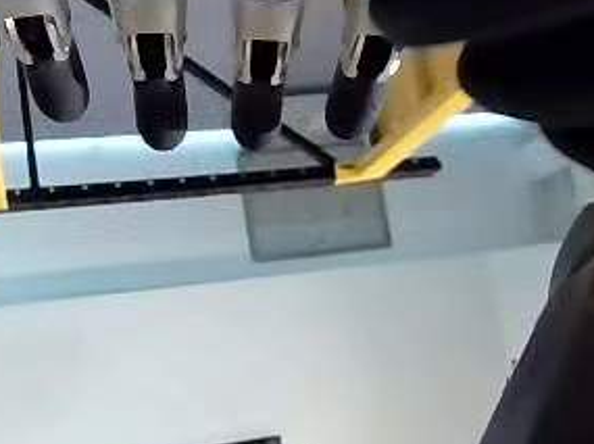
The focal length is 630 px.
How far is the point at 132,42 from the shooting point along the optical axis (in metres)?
0.161

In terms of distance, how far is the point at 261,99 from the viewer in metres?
0.188

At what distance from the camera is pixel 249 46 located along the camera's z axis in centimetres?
16.4

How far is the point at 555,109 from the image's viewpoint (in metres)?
0.076

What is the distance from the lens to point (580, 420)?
0.150 metres

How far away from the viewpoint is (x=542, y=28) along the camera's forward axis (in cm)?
6.9

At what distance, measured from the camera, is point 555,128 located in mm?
80

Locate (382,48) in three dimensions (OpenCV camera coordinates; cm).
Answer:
(2.3, -4.8, 17.5)

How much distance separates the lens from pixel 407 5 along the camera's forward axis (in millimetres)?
74

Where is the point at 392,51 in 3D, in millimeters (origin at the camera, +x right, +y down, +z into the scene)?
(26, -47, 176)

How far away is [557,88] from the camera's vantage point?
73mm

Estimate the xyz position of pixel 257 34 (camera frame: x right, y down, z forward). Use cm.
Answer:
(-1.0, -4.7, 15.7)
